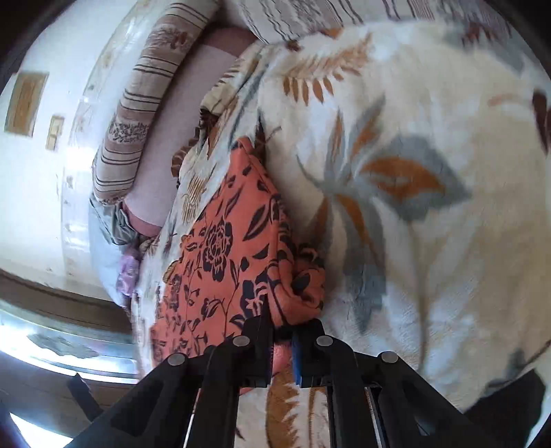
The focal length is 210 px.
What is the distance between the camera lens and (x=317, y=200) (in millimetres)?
157

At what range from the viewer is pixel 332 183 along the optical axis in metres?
0.148

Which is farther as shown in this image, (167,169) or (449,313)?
(167,169)

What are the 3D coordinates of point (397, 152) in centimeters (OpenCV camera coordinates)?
(7.3, -5.4, 10.7)

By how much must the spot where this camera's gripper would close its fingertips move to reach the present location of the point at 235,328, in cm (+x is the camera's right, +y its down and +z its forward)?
(-3.6, 3.4, 2.8)

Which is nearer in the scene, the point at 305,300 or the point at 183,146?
the point at 305,300

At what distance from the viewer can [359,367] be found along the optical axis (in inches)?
2.61

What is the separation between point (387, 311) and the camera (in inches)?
3.85

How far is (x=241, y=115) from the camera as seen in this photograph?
341mm

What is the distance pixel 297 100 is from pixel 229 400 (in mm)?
267

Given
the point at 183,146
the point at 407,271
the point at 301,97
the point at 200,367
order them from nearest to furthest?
the point at 200,367
the point at 407,271
the point at 301,97
the point at 183,146

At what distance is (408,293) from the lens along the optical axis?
0.091 meters

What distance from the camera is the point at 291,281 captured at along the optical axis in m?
0.117

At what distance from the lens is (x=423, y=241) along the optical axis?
9.0 centimetres

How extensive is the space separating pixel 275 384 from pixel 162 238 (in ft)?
1.984

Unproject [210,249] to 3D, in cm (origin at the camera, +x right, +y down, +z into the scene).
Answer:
(-8.0, 1.0, 24.0)

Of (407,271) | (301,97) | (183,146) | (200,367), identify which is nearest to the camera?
(200,367)

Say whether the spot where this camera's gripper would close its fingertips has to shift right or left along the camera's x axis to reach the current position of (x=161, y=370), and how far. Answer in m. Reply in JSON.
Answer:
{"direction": "left", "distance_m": 0.045}

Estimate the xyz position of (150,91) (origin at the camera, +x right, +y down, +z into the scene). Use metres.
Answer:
(-0.329, -0.384, 0.364)

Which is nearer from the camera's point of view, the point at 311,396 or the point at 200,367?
the point at 200,367

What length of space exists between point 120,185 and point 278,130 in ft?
1.895

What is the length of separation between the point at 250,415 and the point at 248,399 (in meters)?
0.019

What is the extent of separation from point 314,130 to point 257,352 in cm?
18.3

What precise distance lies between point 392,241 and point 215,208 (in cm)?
22.2

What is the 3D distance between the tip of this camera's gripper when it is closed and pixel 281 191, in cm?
10.6

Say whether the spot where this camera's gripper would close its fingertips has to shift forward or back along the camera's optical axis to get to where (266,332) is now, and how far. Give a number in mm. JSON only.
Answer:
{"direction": "back", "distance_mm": 38}

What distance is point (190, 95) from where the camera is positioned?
17.52 inches
